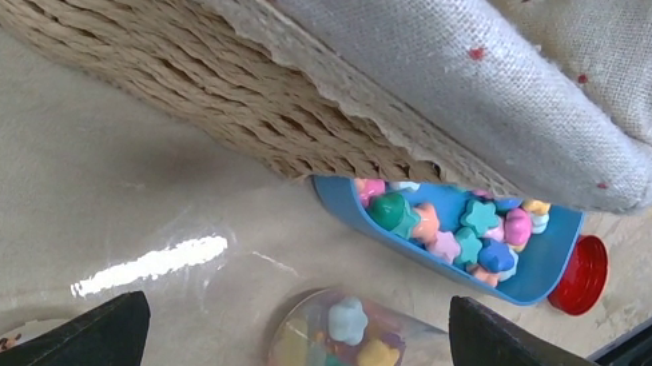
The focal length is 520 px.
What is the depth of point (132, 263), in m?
0.235
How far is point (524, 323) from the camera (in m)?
0.394
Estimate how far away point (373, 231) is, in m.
0.267
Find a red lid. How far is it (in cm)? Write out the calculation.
Position in the image: (579, 289)
Edge pixels: (566, 311), (602, 242)
Apparent span = √((602 - 566)² + (311 - 242)²) = 78 px
True span ≈ 6.3 cm
Depth = focal length · true span / apparent span = 520 · 6.3 / 78 = 42.0 cm
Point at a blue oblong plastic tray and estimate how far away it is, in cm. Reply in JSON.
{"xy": [544, 259], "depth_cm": 34.6}
